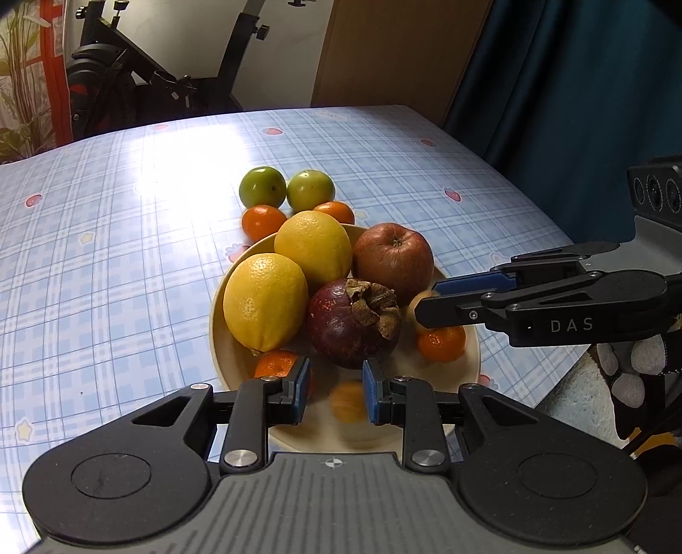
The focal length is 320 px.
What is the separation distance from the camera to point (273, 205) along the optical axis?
0.880 feet

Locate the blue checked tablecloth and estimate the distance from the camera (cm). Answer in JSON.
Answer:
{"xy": [107, 264], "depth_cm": 20.5}

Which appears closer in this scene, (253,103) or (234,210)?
(234,210)

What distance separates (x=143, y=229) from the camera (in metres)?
0.235

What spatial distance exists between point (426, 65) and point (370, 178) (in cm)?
40.3

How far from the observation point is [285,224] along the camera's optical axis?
21.2 cm

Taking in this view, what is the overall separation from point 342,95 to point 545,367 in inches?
24.39

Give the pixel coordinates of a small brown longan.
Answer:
[346,402]

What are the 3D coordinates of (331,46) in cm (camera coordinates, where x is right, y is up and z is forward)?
(-2.9, 47.5, 50.2)

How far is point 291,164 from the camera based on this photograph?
0.341m

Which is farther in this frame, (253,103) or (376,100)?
(253,103)

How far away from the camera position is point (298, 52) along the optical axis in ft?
2.993

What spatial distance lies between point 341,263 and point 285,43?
3.614ft

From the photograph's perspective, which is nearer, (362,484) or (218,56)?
(362,484)

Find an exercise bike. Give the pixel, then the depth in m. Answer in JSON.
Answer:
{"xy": [141, 81], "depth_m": 0.756}

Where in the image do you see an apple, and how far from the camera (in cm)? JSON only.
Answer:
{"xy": [393, 257], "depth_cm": 20.7}

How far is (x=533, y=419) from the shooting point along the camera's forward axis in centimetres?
6.9

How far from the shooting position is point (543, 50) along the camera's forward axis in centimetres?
38.0

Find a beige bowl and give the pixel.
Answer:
(467,375)

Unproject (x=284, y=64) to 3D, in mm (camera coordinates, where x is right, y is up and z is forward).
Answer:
(-223, 806, 946)

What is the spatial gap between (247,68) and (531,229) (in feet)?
3.549

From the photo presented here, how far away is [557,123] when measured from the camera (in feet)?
1.364

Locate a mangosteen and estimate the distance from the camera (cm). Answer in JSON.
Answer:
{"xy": [351, 321], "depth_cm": 16.4}
